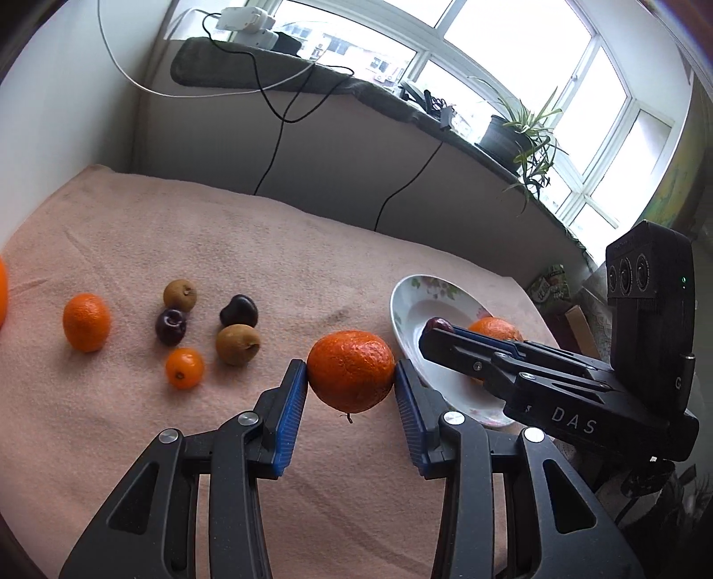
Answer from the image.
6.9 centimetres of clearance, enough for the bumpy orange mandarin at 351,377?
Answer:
yes
